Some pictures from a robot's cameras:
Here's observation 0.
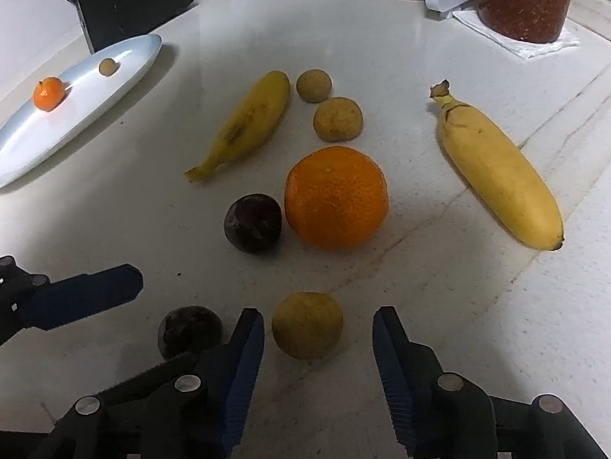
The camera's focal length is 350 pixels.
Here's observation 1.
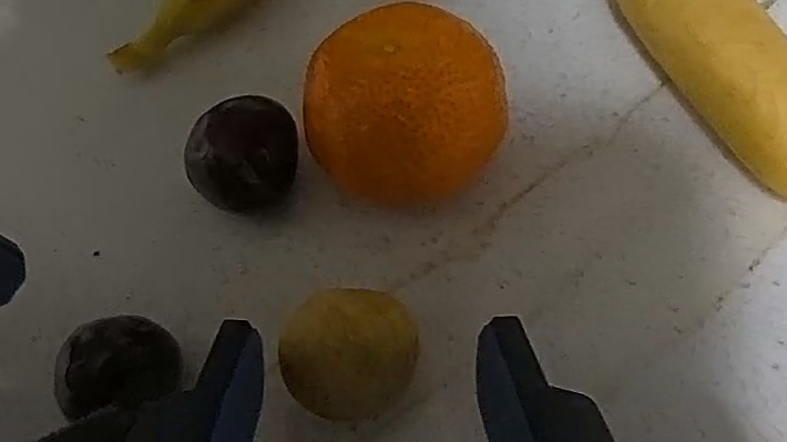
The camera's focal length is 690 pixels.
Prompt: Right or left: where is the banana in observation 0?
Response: right

